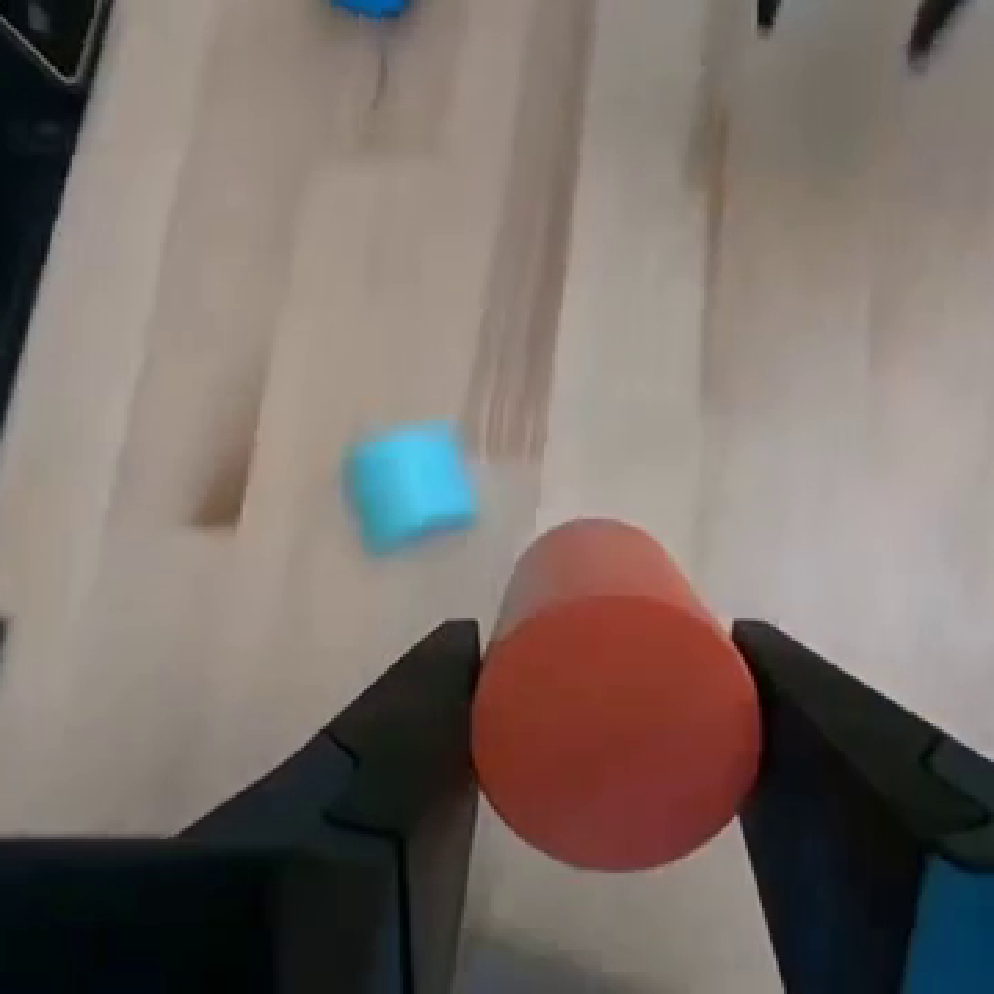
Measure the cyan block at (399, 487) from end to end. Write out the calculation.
True size: about 3.6 cm
Edges: (351, 503), (467, 466)
Size in the image = sqrt((467 - 351)^2 + (503 - 466)^2) = 122 px
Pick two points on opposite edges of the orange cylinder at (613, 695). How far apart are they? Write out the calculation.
True size: about 2.8 cm
Edges: (483, 793), (715, 619)
Size in the image = sqrt((715 - 483)^2 + (793 - 619)^2) = 290 px
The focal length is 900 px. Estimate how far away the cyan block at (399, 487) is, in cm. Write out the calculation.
Distance from the camera = focal length * true size / size in the image = 900 * 3.6 / 122 = 26.6 cm
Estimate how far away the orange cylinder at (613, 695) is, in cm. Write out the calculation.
Distance from the camera = focal length * true size / size in the image = 900 * 2.8 / 290 = 8.7 cm
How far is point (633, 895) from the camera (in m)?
0.24
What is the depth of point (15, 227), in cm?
32.0
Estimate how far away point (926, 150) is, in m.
0.28
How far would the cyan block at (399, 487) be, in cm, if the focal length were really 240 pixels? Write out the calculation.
Distance from the camera = focal length * true size / size in the image = 240 * 3.6 / 122 = 7.1 cm
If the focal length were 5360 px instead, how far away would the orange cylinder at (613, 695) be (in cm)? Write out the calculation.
Distance from the camera = focal length * true size / size in the image = 5360 * 2.8 / 290 = 51.8 cm
